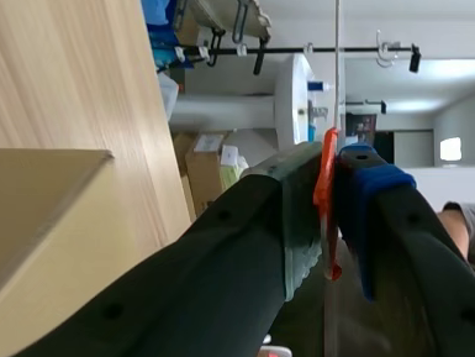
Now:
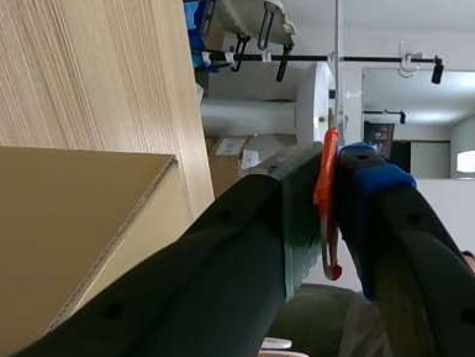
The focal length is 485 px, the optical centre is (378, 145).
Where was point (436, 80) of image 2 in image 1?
[414, 69]
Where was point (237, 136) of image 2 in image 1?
[215, 132]
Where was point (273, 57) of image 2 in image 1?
[248, 50]
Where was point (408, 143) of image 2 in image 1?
[391, 134]
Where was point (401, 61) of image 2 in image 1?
[378, 50]
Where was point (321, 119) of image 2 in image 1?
[300, 111]
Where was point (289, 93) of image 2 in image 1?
[267, 86]
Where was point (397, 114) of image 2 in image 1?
[378, 104]
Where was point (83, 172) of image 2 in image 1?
[9, 171]
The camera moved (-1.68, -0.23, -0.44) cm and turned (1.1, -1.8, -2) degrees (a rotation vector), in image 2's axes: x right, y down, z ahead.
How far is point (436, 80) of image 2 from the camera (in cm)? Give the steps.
Match in image 1: (414, 69)
Lens distortion: small
With the camera's turn undone = (414, 69) rotated by (-1.1, 1.8, 2) degrees = (432, 80)
Parallax in x = 432 - 436 = -4 px, too small to triangulate
Estimated depth ≈ 184.1 cm
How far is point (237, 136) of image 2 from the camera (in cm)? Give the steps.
Match in image 1: (215, 132)
Lens distortion: small
With the camera's turn undone = (215, 132) rotated by (-1.1, 1.8, 2) degrees = (232, 136)
Parallax in x = 232 - 237 = -5 px, too small to triangulate
Estimated depth ≈ 228.1 cm
